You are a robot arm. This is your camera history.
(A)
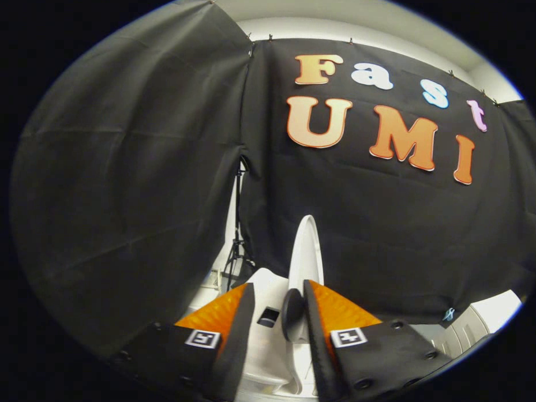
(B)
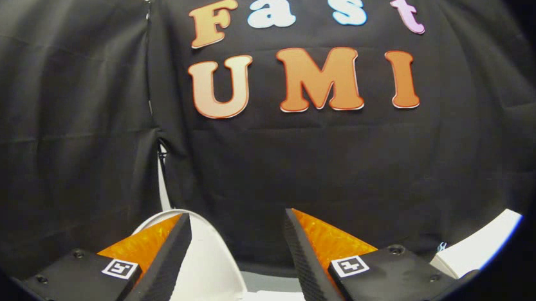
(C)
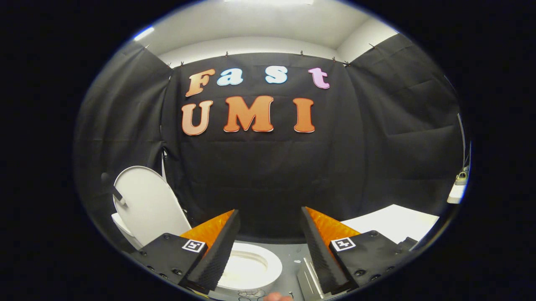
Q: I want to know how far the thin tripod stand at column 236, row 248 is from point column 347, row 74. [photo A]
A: around 172.4 centimeters
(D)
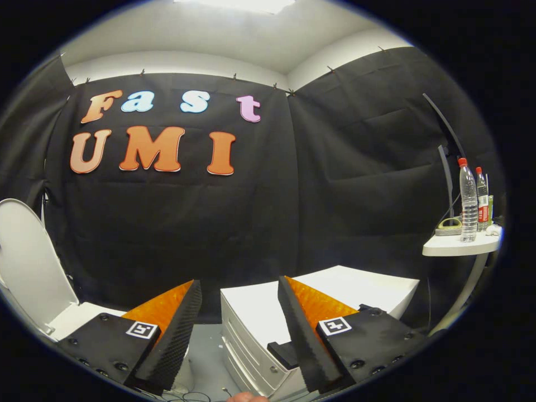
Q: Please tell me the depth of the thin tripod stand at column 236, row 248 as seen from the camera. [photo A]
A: around 151.0 centimeters
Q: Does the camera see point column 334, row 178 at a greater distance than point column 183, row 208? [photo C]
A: nope
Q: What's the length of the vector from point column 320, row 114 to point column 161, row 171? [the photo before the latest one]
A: around 176.6 centimeters
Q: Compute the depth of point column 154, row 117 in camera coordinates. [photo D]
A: around 98.6 centimeters
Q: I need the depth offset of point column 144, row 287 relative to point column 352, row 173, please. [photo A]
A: around -33.9 centimeters
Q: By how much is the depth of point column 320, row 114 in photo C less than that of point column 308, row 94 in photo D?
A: 20.1 centimeters
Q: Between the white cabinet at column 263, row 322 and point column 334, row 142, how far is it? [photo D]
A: around 125.1 centimeters
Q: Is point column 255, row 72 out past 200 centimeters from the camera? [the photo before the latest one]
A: nope
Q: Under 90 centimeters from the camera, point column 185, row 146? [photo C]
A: nope
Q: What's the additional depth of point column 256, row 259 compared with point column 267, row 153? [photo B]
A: around 22.7 centimeters
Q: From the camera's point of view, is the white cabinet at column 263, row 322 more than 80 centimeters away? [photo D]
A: nope
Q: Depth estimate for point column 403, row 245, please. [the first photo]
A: around 90.2 centimeters
